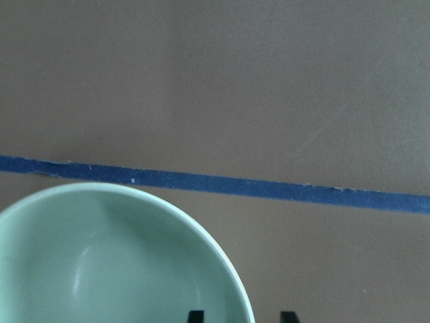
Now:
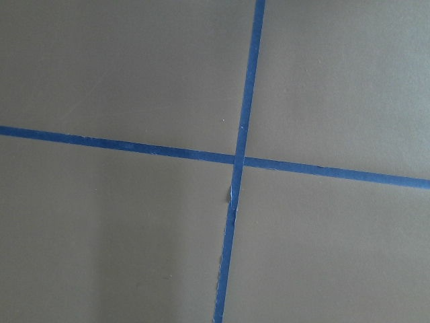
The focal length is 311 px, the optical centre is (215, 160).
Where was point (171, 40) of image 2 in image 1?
out of view
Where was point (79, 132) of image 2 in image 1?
[332, 181]
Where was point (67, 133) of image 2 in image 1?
[308, 183]
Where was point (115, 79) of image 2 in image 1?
[401, 76]
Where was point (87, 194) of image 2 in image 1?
[350, 301]
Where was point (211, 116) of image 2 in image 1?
out of view
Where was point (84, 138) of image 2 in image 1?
[342, 191]
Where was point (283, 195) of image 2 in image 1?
out of view
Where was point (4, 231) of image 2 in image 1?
out of view
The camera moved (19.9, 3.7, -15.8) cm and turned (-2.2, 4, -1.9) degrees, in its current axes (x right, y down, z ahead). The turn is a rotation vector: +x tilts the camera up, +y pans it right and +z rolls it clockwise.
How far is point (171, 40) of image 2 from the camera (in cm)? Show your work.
In image 1: out of view, so can't triangulate
Depth ≈ 33.2 cm
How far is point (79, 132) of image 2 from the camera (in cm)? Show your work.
In image 1: (332, 181)
Lens distortion: small
With the camera's turn undone = (332, 181) rotated by (2.2, -4, 1.9) degrees = (307, 172)
Parallax in x = 307 - 79 = 228 px
Pixels from centre = 307 - 215 = 92 px
Depth = (focal length * move right - pixels from centre * move ahead) / parallax = (311 * 19.9 - 92 * (-15.8)) / 228 = (6188.9 - (-1453.6)) / 228 = 7642.5 / 228 = 33.5 cm
